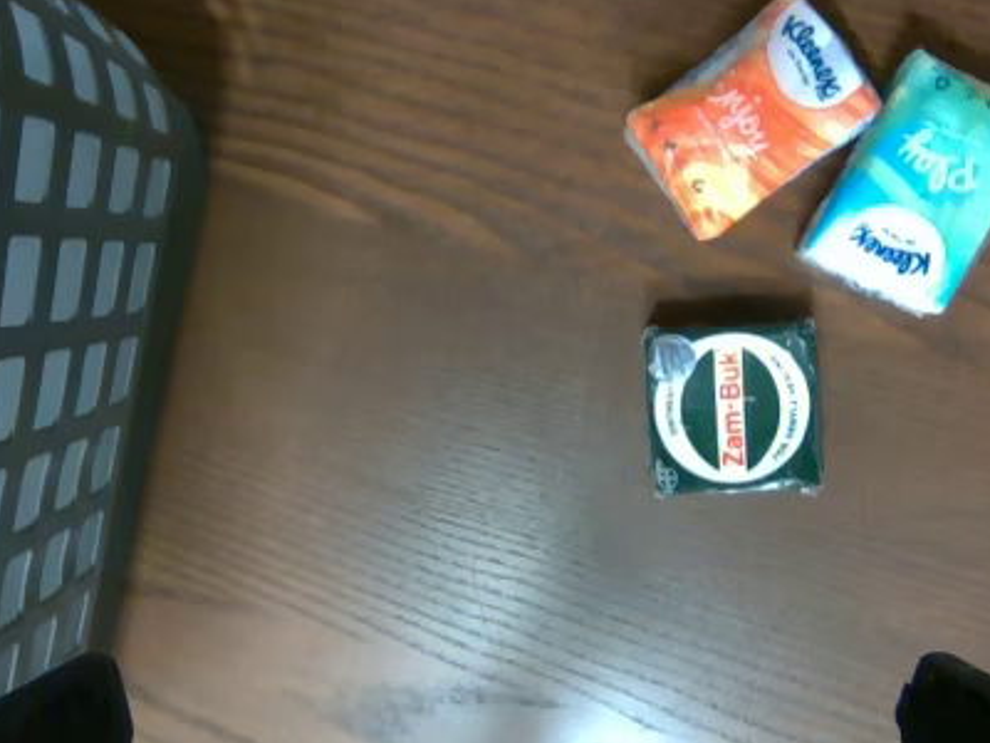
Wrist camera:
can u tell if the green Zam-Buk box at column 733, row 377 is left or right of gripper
I'm going with right.

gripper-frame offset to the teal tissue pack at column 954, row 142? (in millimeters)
Using the gripper's own axes, the move from the fingertips to the teal tissue pack at column 954, row 142 is 148 millimeters right, 38 millimeters up and 206 millimeters forward.

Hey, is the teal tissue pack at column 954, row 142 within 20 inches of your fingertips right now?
Yes.

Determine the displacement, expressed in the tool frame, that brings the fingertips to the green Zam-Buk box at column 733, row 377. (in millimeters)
It's 83 millimeters right, 44 millimeters down and 199 millimeters forward in the gripper's frame.

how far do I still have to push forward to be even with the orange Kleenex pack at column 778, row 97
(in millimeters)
217 millimeters forward.

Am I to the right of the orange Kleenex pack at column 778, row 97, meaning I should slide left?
No.

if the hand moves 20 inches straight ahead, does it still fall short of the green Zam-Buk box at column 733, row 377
No.

